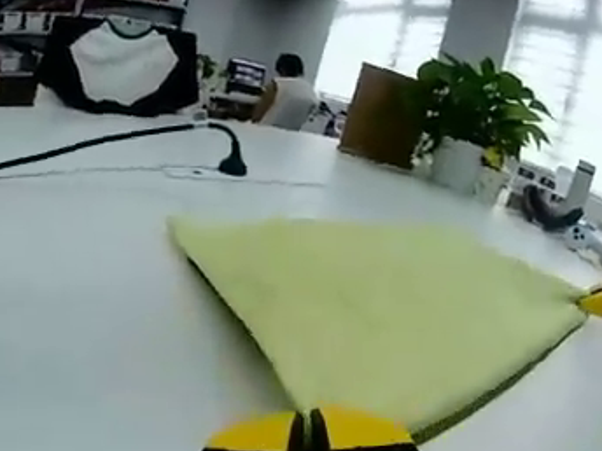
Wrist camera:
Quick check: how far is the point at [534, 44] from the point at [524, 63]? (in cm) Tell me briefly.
About 18cm apart.
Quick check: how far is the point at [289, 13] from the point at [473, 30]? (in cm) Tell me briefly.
About 316cm apart.
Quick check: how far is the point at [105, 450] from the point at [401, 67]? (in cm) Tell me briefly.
About 358cm apart.
